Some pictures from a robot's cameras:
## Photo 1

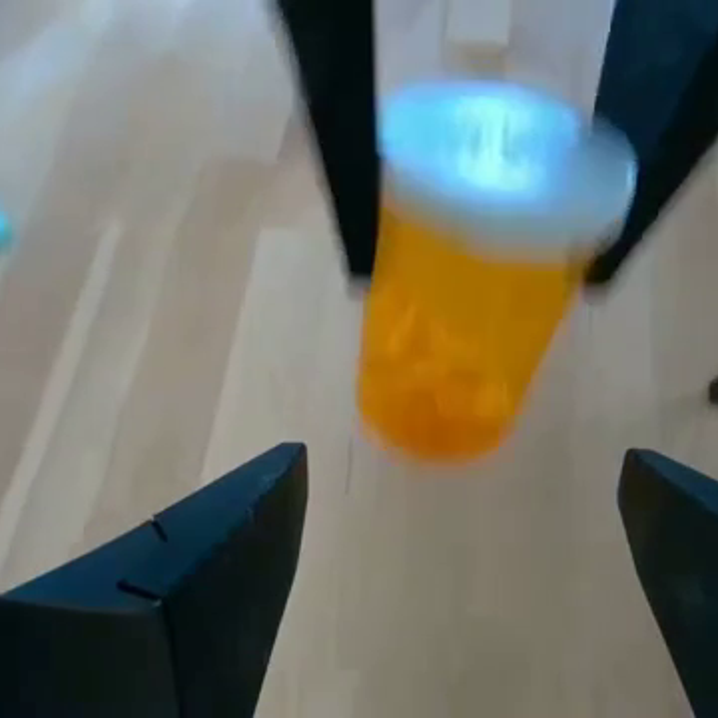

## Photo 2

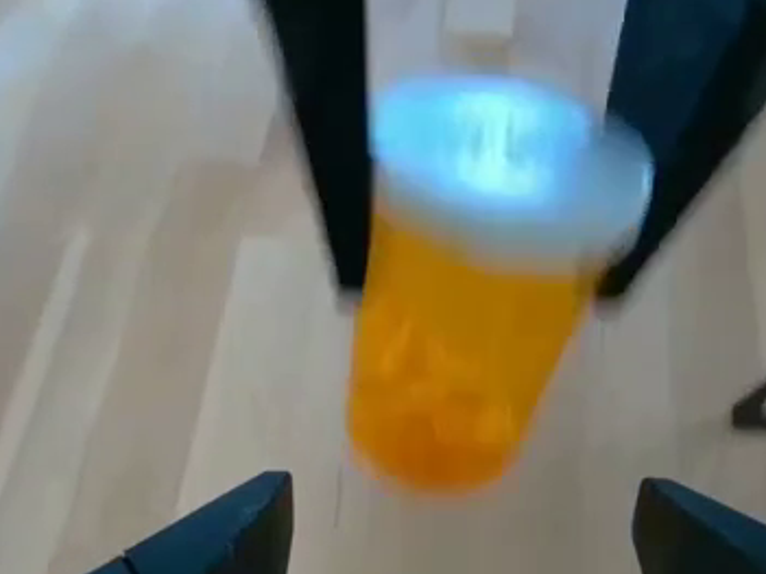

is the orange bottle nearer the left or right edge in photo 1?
right
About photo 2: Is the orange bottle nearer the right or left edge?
right
